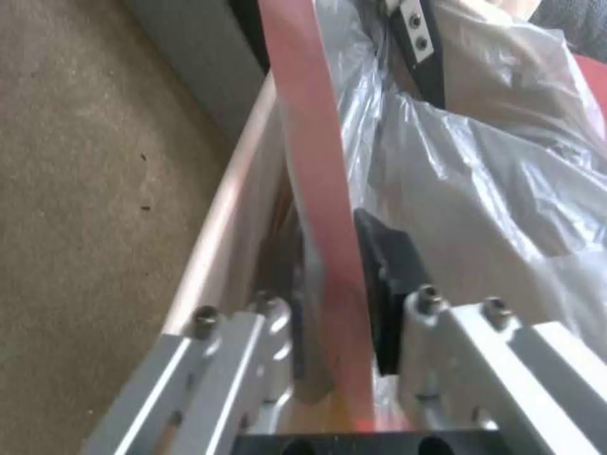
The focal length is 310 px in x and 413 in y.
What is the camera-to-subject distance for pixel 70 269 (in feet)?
1.46

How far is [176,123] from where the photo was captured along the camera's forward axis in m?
0.64

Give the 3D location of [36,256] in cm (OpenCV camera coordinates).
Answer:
(-36.5, 3.1, 41.3)

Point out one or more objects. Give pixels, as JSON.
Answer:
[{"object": "pink rim band", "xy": [319, 189]}]

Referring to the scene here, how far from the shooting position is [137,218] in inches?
21.49

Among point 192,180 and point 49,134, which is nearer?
point 49,134

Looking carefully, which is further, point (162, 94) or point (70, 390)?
point (162, 94)

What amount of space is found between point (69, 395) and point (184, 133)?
0.41m

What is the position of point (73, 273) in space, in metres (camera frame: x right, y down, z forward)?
(-0.341, 0.053, 0.448)

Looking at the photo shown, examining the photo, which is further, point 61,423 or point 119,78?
point 119,78

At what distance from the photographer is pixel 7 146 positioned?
406 millimetres

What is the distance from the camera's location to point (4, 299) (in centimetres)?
37.9

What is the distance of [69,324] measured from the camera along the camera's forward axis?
43.4 centimetres

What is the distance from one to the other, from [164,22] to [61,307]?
42.1cm

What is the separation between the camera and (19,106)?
0.42 m

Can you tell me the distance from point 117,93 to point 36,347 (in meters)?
0.33

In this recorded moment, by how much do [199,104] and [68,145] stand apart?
11.29 inches

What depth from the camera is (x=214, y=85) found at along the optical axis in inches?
25.97
